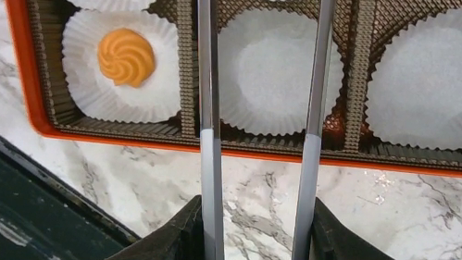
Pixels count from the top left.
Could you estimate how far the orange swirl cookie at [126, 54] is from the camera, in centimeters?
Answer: I'd estimate 25.7 centimeters.
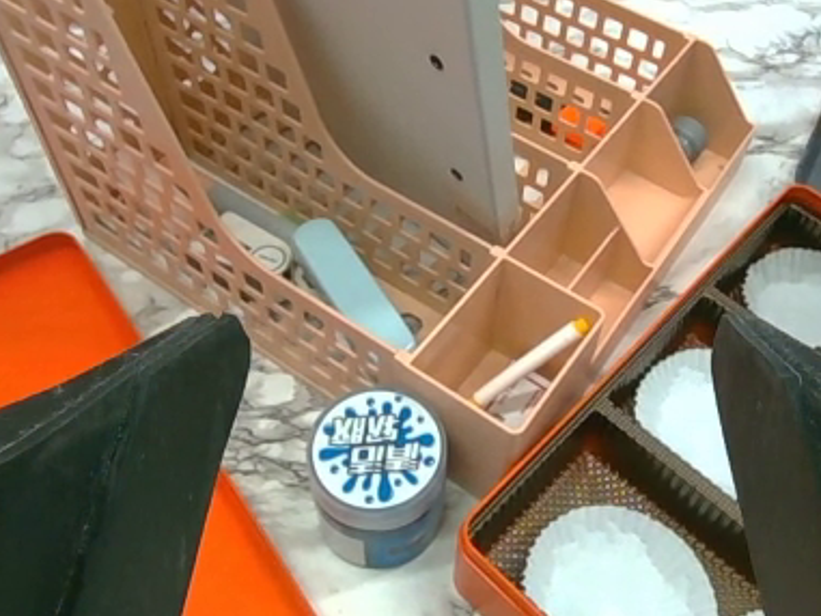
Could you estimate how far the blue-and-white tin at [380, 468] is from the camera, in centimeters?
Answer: I'd estimate 38.0 centimeters.
